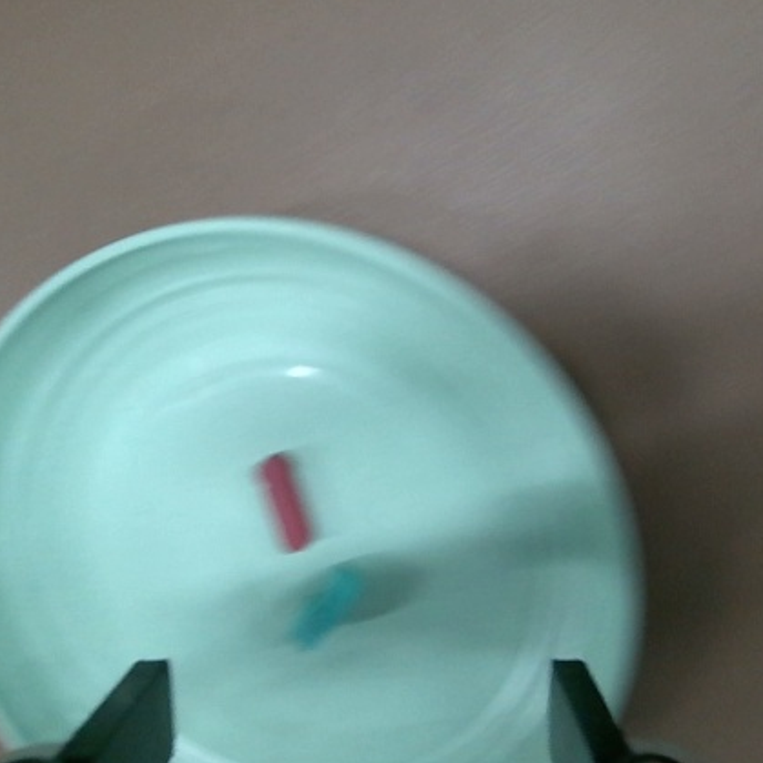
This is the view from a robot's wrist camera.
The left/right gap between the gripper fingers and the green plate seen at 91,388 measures 81 millimeters left.
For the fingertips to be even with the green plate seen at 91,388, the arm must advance 45 millimeters.
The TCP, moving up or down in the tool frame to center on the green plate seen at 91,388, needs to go 66 millimeters up.
